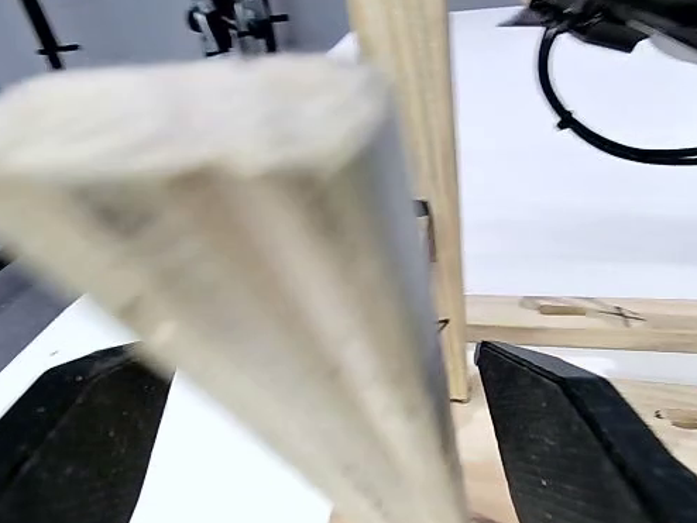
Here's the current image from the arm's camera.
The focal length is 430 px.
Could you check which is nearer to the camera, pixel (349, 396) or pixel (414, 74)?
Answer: pixel (349, 396)
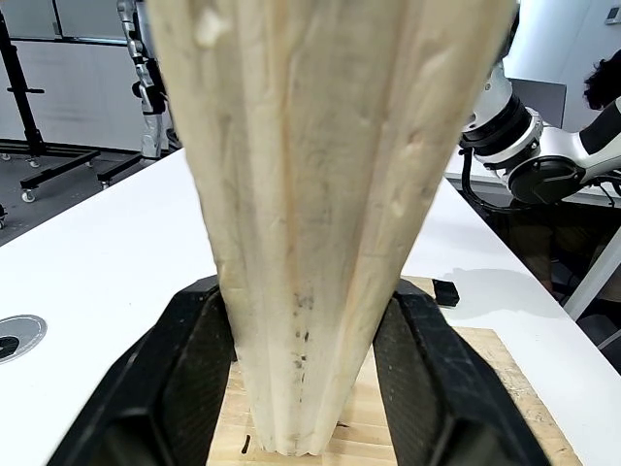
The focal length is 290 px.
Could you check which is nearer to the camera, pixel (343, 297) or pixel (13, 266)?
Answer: pixel (343, 297)
